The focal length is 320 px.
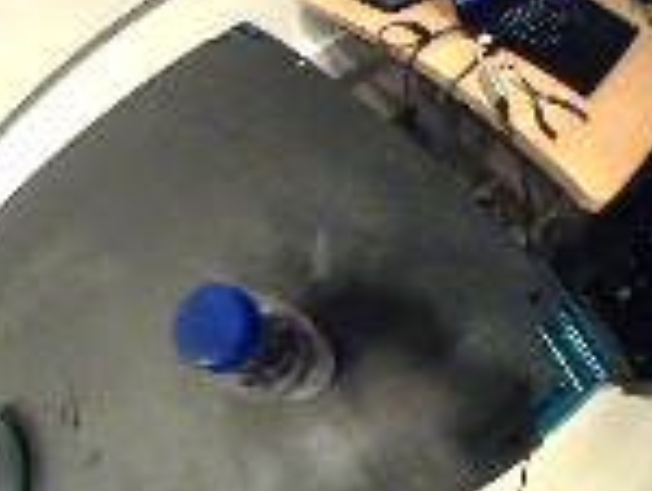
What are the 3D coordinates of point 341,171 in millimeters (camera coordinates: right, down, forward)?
(21, -90, 407)

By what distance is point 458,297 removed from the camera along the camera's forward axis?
0.315 metres

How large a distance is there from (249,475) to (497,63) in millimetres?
622

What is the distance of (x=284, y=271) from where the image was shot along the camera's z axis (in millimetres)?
365

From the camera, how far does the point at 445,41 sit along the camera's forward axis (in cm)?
49.0

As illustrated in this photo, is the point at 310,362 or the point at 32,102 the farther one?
the point at 32,102

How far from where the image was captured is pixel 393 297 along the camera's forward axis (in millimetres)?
328

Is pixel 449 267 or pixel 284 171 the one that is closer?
pixel 449 267

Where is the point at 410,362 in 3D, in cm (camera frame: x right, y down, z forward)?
(8.1, 10.6, 29.9)

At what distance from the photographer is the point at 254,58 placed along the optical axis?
577mm

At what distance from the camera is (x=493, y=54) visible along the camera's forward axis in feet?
1.498

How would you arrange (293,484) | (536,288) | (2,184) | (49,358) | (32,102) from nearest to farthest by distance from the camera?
(293,484), (536,288), (49,358), (32,102), (2,184)

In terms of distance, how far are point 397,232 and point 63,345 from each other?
1.639 ft

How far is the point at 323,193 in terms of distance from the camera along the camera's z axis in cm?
39.9

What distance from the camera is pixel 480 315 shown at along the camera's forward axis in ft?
0.998

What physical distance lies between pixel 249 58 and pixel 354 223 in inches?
17.13

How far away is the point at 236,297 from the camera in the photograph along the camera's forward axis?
5.58 inches

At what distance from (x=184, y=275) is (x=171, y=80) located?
499 mm

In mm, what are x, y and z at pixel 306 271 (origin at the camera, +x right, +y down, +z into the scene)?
(-20, 28, 360)

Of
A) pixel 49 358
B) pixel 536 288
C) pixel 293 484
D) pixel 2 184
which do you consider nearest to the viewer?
pixel 293 484

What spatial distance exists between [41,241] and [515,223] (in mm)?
1377

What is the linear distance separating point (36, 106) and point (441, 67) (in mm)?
866

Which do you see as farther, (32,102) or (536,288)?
(32,102)
